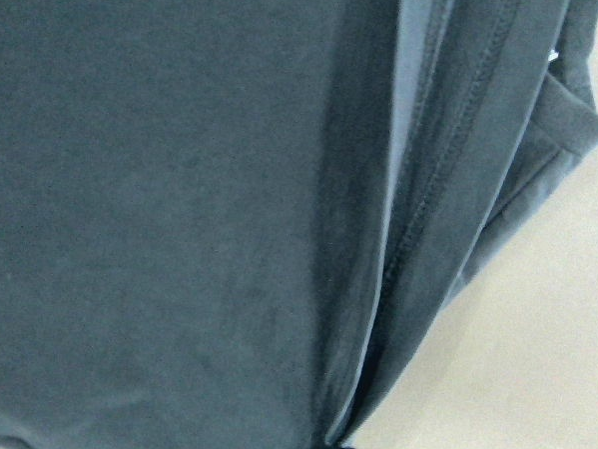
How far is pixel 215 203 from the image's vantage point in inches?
6.15

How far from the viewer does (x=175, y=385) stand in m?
0.15

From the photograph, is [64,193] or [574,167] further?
[574,167]

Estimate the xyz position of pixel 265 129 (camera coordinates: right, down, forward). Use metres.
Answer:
(-0.012, -0.032, 0.157)

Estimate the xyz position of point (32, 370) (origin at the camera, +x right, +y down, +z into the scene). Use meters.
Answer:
(-0.085, 0.047, 0.147)

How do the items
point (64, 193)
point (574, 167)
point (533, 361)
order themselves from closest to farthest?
1. point (64, 193)
2. point (574, 167)
3. point (533, 361)

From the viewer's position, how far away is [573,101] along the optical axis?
0.17m

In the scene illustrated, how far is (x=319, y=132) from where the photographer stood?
161 millimetres

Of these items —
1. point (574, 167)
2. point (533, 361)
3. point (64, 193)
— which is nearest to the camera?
point (64, 193)

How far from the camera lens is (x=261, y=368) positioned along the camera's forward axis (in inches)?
6.36

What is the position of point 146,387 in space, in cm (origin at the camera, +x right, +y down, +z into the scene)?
(-5.1, 5.4, 15.3)

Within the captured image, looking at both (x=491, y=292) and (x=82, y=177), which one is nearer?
(x=82, y=177)

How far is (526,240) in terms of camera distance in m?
0.19

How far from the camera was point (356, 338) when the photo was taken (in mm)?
158

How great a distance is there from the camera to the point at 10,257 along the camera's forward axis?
14.4 centimetres

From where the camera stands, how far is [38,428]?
0.15 metres

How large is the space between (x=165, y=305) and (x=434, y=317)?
3.62 inches

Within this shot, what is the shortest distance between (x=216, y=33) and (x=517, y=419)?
19.4 cm

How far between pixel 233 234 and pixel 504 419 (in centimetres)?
14.0

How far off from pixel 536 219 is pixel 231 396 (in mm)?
136

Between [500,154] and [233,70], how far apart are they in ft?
0.32

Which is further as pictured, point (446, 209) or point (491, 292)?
point (491, 292)
